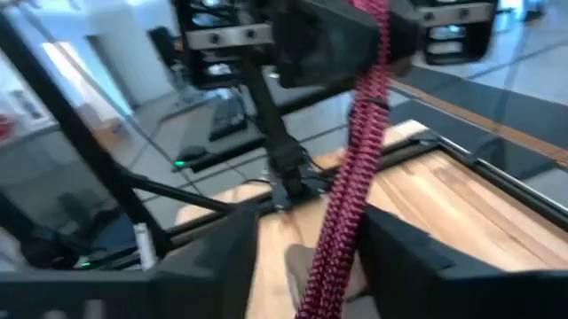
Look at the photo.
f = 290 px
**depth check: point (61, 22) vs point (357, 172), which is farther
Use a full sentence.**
Comparing point (61, 22) with point (357, 172), the object at greater depth is point (61, 22).

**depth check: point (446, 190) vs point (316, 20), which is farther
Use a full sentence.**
Comparing point (446, 190) with point (316, 20), the object at greater depth is point (446, 190).

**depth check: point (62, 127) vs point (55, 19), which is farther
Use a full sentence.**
Comparing point (62, 127) with point (55, 19), the object at greater depth is point (55, 19).

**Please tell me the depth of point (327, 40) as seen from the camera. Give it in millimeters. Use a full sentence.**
The camera is separated from point (327, 40) by 123 mm.

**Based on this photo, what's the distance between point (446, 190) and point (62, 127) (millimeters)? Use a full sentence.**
The vector from point (446, 190) to point (62, 127) has a length of 766 mm.

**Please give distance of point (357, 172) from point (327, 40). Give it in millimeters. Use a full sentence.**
Point (327, 40) lies at a distance from point (357, 172) of about 61 mm.

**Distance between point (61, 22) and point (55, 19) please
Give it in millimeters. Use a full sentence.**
From point (61, 22) to point (55, 19) it is 91 mm.

